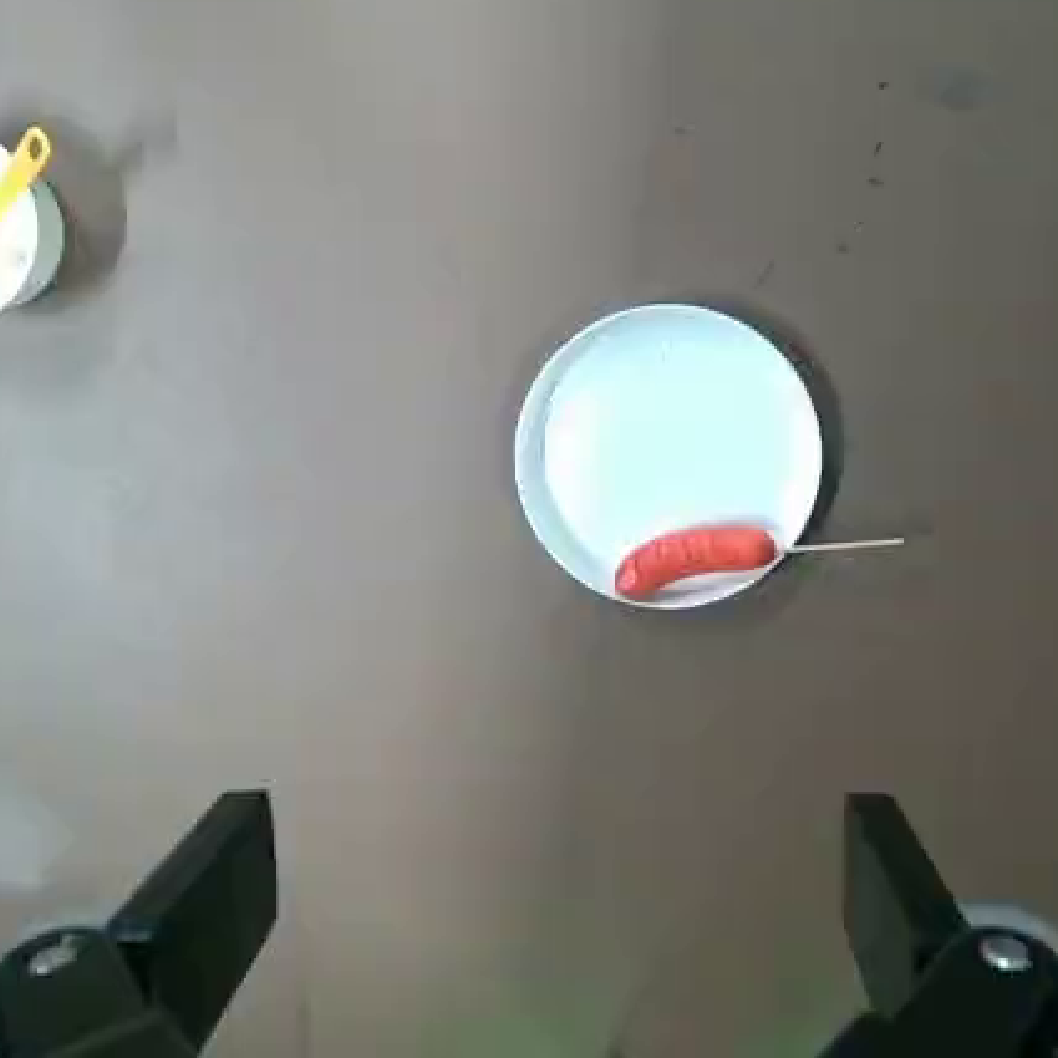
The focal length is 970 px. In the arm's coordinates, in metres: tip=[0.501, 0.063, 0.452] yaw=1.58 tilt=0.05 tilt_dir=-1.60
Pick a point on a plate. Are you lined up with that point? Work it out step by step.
Plate: at (663, 436)
Spot straight below the gripper: (645, 471)
Offset right in the picture ≈ 0.011 m
Offset up in the picture ≈ 0.022 m
Picture right, in the arm's axes = (cos(yaw), sin(yaw)) = (cos(1.58), sin(1.58)) = (-0.009, 1.000)
Picture up, in the arm's axes = (-sin(yaw), cos(yaw)) = (-1.000, -0.009)
Move = offset right · picture right + offset up · picture up = 0.011 · (-0.009, 1.000) + 0.022 · (-1.000, -0.009) = (-0.022, 0.011) m
New position = tip + move = (0.501, 0.063) + (-0.022, 0.011) = (0.479, 0.074) m
Length of the move = √((-0.022)² + 0.011²) = 0.025 m
Lined up (within 0.02 m)? 0.025 ≥ 0.02, so no
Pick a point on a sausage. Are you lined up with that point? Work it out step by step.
Sausage: at (695, 563)
Spot straight below the gripper: (645, 471)
Offset right in the picture ≈ 0.031 m
Offset up in the picture ≈ -0.052 m
Picture right, in the arm's axes = (cos(yaw), sin(yaw)) = (cos(1.58), sin(1.58)) = (-0.009, 1.000)
Picture up, in the arm's axes = (-sin(yaw), cos(yaw)) = (-1.000, -0.009)
Move = offset right · picture right + offset up · picture up = 0.031 · (-0.009, 1.000) + (-0.052) · (-1.000, -0.009) = (0.052, 0.031) m
New position = tip + move = (0.501, 0.063) + (0.052, 0.031) = (0.553, 0.094) m
Length of the move = √(0.052² + 0.031²) = 0.061 m
Lined up (within 0.02 m)? 0.061 ≥ 0.02, so no
